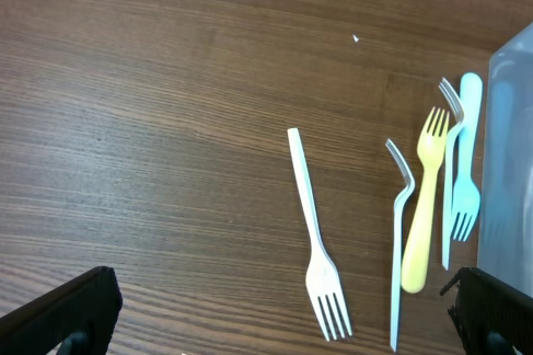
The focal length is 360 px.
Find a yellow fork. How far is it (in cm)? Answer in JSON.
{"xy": [433, 135], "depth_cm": 32.0}
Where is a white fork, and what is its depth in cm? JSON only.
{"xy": [324, 287], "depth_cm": 27.8}
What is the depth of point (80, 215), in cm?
26.9
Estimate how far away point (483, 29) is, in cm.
36.1
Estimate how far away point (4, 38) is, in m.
0.293
